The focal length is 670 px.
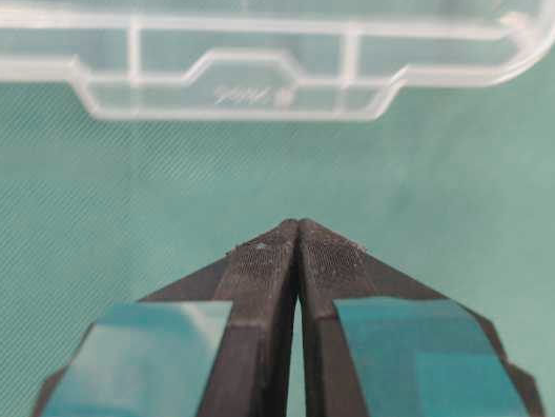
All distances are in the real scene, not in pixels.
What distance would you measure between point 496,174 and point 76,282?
0.484 feet

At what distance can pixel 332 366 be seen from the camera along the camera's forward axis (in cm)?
7.6

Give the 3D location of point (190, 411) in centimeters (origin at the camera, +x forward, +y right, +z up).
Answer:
(6.6, -0.9, -2.0)

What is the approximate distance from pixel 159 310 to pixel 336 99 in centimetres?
14.3

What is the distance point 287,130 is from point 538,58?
0.288 ft

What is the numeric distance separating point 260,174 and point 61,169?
0.063 m

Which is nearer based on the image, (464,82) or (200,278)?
(200,278)

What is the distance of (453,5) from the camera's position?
0.697ft

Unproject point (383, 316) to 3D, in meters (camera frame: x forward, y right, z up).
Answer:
(0.085, 0.013, -0.014)

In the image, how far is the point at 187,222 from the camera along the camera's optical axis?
221 mm

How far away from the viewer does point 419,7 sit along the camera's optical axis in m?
0.211

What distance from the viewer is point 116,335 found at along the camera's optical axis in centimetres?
7.9

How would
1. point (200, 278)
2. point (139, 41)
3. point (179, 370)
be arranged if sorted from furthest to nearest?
point (139, 41), point (200, 278), point (179, 370)

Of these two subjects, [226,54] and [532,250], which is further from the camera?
[532,250]

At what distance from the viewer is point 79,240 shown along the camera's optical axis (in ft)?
0.714

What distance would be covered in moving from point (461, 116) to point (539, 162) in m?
0.034

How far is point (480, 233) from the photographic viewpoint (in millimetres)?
237

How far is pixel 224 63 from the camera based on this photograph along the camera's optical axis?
208mm

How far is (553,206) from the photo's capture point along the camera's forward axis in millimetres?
238

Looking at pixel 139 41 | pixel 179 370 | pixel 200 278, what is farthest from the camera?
pixel 139 41

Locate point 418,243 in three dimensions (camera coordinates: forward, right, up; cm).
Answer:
(23.4, 5.0, -1.2)

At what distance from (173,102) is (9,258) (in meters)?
0.073
